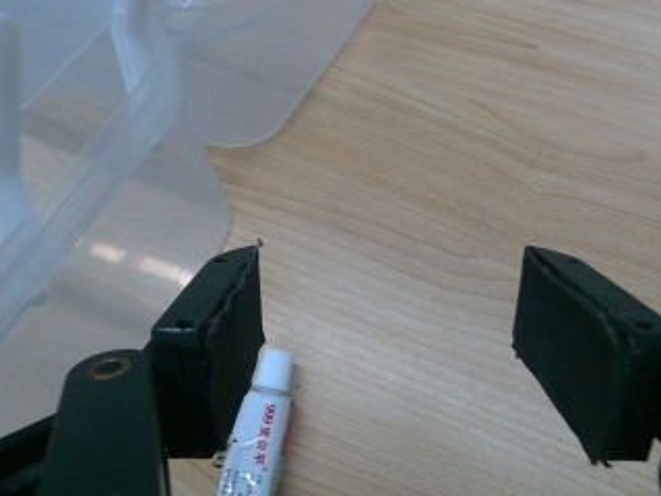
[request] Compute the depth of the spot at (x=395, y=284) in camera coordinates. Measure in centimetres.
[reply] Approximately 21.3 centimetres
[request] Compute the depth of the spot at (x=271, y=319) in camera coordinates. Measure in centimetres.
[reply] Approximately 21.0 centimetres
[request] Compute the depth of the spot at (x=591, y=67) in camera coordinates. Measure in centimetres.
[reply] Approximately 26.3 centimetres
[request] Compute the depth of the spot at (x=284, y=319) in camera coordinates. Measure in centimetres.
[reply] Approximately 21.0 centimetres
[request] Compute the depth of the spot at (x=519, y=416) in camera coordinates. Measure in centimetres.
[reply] Approximately 18.4 centimetres
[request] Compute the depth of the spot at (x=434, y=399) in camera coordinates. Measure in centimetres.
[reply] Approximately 18.9 centimetres
